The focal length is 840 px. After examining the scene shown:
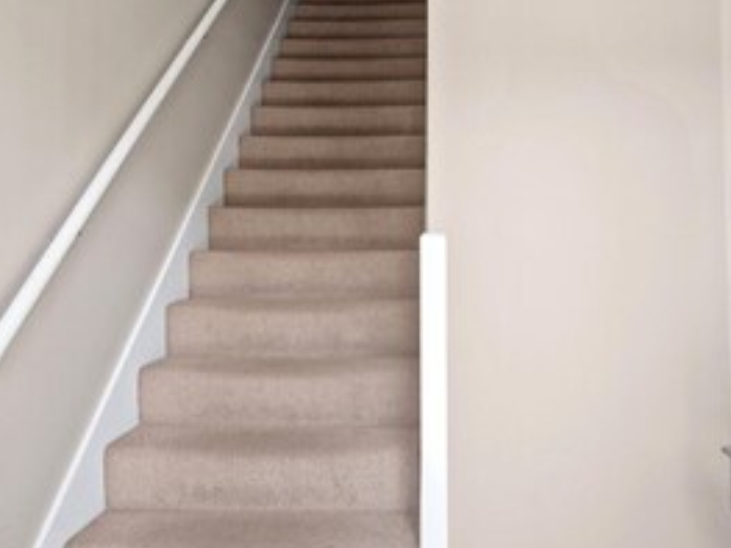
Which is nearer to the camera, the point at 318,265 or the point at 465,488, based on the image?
the point at 465,488

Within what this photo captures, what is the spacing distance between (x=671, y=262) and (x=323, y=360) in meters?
1.15

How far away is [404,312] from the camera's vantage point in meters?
2.78

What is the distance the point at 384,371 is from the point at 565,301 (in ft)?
2.13

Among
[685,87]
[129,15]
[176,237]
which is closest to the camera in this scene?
[685,87]

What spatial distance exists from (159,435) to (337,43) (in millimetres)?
2652

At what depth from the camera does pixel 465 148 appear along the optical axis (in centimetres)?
218

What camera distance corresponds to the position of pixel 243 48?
382 cm

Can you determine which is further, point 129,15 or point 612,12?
point 129,15

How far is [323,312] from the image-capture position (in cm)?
281

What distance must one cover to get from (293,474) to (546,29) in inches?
54.4

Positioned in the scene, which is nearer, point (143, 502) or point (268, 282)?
point (143, 502)

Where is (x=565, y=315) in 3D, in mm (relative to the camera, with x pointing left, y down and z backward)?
(-525, 105, -2154)

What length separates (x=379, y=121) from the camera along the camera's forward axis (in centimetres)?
389

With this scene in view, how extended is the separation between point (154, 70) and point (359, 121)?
1.35 m

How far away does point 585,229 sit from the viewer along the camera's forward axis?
2.14 metres

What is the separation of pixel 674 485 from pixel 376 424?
87 cm

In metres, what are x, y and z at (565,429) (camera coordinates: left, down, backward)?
(-0.52, 0.40, -2.16)

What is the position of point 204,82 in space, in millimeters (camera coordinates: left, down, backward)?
(618, -753, -3277)

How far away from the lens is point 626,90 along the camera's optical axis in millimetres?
2123

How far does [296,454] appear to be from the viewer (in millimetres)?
2358

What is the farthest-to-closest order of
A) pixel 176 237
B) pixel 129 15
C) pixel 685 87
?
pixel 176 237
pixel 129 15
pixel 685 87

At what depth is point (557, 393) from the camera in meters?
2.16
